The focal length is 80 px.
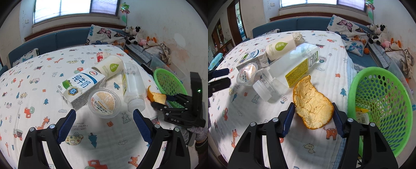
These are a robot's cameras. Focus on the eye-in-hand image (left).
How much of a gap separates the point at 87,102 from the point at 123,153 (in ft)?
0.471

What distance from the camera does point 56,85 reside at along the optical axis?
215mm

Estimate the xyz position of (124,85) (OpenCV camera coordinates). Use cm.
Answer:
(5.7, -0.8, 21.8)

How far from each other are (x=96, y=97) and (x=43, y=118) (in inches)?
5.62

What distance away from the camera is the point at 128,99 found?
189 mm

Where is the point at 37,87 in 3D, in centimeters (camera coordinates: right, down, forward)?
(-22.0, -0.4, 20.0)

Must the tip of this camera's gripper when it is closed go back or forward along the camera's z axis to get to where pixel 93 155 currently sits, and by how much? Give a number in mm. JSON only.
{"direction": "back", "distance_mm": 18}

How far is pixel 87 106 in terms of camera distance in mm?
185

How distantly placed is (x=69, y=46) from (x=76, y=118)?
1.141 metres

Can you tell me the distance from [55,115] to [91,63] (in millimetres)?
234

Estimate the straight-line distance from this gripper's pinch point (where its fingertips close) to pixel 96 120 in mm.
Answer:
51

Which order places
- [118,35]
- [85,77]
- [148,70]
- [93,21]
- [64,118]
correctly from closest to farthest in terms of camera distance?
[64,118]
[85,77]
[148,70]
[118,35]
[93,21]

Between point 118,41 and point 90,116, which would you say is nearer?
point 90,116

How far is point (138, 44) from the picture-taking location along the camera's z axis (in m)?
1.007

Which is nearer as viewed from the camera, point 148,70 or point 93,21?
point 148,70

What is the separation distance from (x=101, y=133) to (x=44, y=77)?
0.857 feet

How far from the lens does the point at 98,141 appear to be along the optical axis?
0.438 ft

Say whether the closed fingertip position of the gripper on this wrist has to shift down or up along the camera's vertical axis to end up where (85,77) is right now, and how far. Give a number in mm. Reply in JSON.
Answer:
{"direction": "up", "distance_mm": 62}

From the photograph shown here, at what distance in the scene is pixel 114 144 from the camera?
13.2 cm

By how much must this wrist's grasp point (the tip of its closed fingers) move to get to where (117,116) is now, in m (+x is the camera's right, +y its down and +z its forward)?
(0.032, 0.030, 0.045)

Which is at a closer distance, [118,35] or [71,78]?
[71,78]

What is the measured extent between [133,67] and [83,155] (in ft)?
0.927

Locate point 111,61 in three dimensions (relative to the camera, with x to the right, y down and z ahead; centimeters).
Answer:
(2.2, -7.9, 22.1)

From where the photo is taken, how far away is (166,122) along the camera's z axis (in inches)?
6.50

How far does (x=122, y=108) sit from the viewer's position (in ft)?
0.629

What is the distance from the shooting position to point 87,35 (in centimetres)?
94.7

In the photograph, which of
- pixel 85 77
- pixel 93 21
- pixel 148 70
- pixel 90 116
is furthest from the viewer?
pixel 93 21
